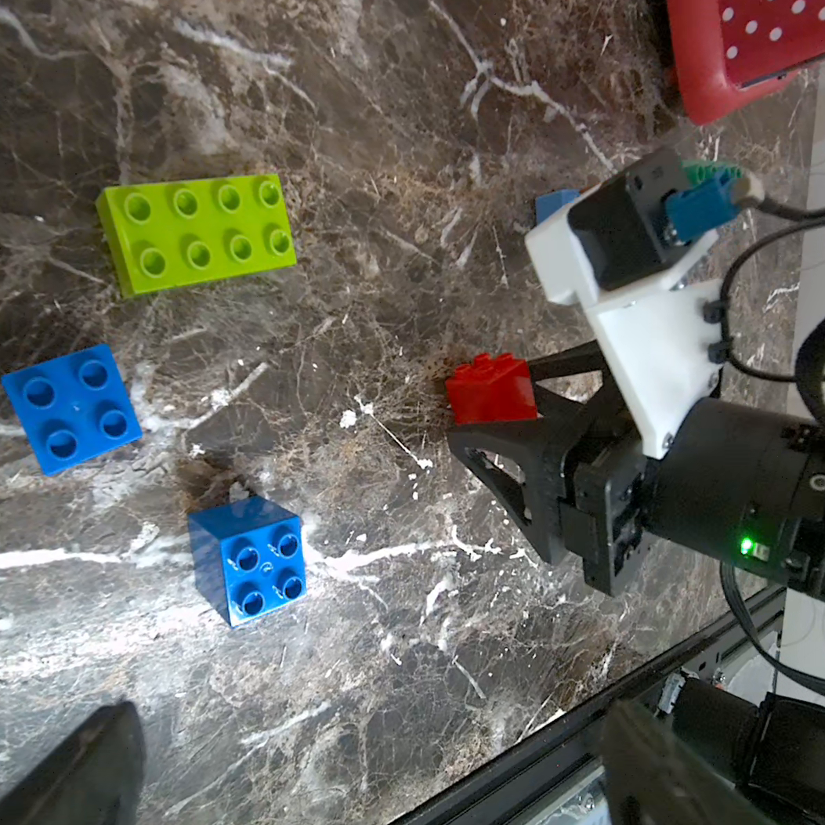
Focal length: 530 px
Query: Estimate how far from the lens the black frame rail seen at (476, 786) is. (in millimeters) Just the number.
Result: 340
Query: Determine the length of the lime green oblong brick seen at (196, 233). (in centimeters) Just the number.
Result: 6.5
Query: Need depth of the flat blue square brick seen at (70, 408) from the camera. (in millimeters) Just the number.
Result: 168
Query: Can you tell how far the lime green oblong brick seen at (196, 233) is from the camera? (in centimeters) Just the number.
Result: 18.5
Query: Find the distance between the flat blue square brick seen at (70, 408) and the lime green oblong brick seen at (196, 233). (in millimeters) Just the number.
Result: 70
